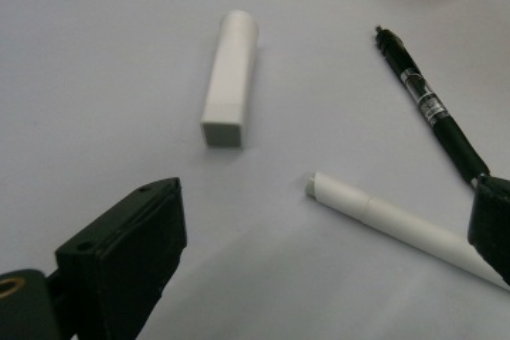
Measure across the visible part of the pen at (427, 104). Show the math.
Real size ~ 1.3 cm
Endpoints: (420, 110), (439, 97)
Size in the image = sqrt((439 - 420)**2 + (110 - 97)**2) = 23 px
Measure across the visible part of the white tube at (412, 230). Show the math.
Real size ~ 1.1 cm
Endpoints: (407, 242), (418, 219)
Size in the image = sqrt((418 - 407)**2 + (242 - 219)**2) = 25 px
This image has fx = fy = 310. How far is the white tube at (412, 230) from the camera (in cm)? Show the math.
Distance from the camera = focal length * real size / size in the image = 310 * 1.1 / 25 = 13.6 cm
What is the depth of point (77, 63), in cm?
18.2
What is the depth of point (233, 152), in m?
0.16
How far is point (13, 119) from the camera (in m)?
0.15
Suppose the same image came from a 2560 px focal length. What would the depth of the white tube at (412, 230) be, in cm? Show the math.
Distance from the camera = focal length * real size / size in the image = 2560 * 1.1 / 25 = 112.6 cm
